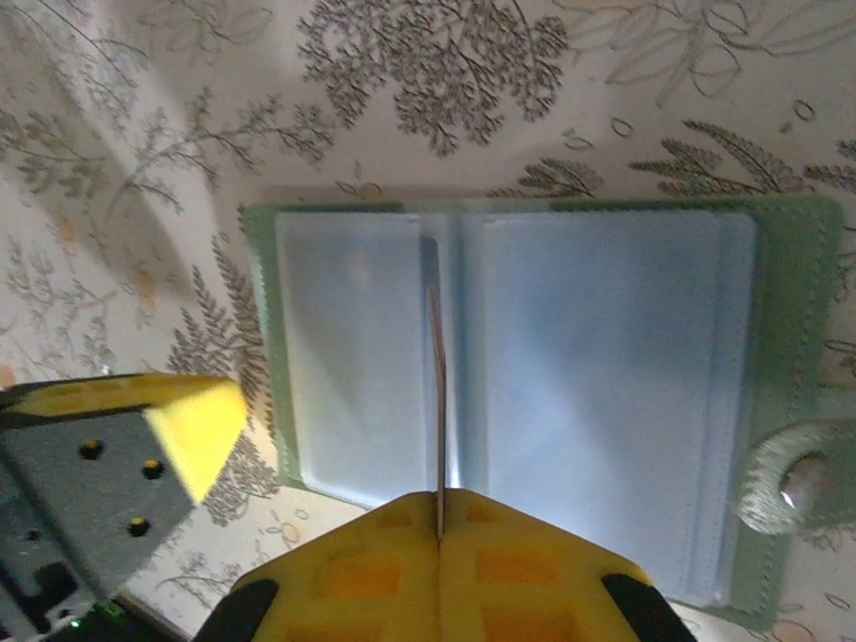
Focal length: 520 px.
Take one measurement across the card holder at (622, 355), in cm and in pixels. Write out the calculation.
Physical size ≈ 15.9 cm
Opposite edges: (276, 416), (811, 412)
Apparent size = √((811 − 276)² + (416 − 412)²) = 535 px
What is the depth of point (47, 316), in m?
0.270
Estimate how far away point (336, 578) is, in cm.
7.1
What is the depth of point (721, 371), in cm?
11.2
